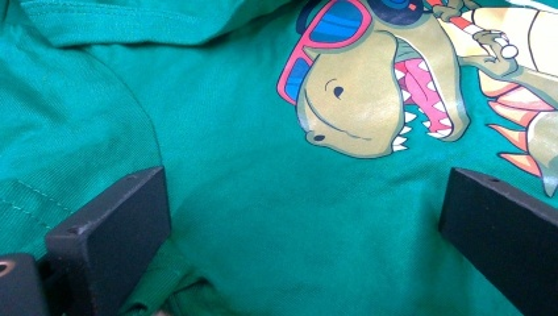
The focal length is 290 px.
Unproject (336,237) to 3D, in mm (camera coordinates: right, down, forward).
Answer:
(18, 26, 92)

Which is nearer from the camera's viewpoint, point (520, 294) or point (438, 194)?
point (520, 294)

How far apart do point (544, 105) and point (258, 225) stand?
126mm

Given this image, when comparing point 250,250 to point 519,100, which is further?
point 519,100

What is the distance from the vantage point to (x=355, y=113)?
0.380ft

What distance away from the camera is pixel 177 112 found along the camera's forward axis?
0.376 feet

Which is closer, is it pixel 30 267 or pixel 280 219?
pixel 30 267

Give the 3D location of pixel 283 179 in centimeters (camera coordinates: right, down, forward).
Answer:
(0.2, 0.8, 10.2)

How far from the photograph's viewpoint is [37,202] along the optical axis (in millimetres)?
81

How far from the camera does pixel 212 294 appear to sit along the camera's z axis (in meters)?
0.084

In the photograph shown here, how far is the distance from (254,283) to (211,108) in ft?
0.225

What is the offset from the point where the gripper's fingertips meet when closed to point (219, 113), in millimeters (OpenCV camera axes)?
(-34, -25, 2)

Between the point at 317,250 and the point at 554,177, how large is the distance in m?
0.090

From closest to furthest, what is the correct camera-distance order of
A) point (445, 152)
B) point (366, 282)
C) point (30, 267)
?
point (30, 267), point (366, 282), point (445, 152)

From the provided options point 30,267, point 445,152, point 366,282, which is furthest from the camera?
point 445,152

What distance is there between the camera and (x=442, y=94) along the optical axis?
0.394 feet

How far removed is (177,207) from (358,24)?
11.9 centimetres

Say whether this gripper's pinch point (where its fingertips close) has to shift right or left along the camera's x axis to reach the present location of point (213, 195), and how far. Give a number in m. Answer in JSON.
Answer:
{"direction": "left", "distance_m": 0.032}

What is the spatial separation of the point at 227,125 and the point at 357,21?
8.6cm

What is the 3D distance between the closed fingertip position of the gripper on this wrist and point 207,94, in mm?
53

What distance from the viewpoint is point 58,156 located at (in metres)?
0.097

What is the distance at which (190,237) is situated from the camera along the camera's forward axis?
0.093 metres

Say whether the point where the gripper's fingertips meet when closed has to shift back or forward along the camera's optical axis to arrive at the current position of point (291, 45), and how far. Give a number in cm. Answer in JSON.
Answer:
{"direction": "forward", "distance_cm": 2.1}

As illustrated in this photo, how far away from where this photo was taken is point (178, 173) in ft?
0.339

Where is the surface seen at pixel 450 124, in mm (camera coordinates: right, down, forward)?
(68, -13, 112)

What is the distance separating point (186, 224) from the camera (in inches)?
3.74
